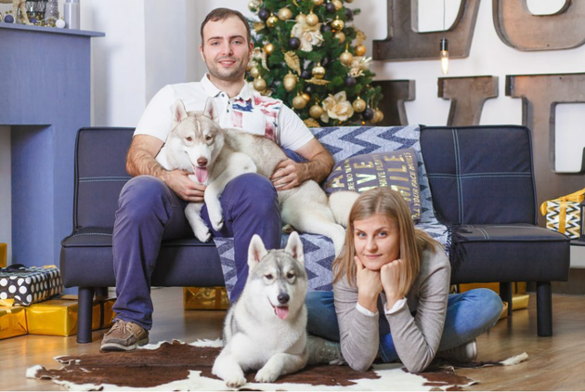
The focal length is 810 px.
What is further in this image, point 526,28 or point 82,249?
point 526,28

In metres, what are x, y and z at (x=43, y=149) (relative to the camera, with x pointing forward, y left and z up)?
(4.33, 1.34, 0.25)

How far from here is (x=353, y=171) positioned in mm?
3375

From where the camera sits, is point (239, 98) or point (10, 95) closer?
point (239, 98)

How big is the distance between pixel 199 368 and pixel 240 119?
3.77 feet

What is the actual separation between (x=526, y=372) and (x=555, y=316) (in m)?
1.21

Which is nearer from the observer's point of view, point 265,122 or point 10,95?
point 265,122

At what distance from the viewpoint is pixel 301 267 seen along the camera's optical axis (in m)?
2.32

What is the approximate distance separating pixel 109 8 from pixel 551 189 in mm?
2759

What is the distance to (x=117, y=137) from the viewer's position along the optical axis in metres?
3.54

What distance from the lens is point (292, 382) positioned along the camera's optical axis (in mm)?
2314

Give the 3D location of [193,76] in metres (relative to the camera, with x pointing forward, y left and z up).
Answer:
(5.21, 0.64, 0.77)

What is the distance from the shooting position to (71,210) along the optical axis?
4.43 m

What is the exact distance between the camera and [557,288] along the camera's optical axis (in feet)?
14.6

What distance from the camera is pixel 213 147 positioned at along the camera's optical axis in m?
2.93

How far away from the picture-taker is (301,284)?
2.29 metres

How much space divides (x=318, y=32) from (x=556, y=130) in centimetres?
150

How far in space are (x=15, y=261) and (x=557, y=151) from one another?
3.17m

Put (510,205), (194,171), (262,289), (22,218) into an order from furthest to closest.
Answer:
(22,218)
(510,205)
(194,171)
(262,289)

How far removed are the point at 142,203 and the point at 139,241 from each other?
130mm

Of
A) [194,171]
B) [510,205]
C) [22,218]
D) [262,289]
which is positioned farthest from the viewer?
[22,218]

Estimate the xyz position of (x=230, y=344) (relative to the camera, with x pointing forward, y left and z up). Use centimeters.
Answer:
(235, 18, -43)

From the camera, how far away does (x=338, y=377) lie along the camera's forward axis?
2393 millimetres
